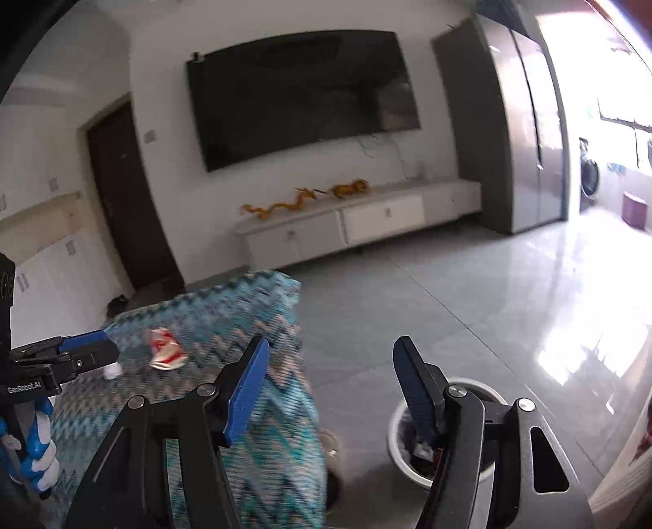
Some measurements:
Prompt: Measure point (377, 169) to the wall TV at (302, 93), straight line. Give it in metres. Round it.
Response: roughly 0.8 m

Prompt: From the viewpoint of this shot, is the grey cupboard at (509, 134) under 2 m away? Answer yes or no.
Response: yes

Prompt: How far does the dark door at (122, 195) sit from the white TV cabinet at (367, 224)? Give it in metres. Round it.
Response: roughly 2.4 m

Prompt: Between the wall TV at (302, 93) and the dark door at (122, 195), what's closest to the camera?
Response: the wall TV

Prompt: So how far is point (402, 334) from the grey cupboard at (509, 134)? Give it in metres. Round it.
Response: roughly 1.5 m

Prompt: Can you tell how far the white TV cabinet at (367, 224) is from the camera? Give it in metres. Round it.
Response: roughly 1.6 m

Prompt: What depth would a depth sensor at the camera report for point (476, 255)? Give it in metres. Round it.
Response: roughly 1.4 m

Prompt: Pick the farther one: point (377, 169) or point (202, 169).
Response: point (377, 169)

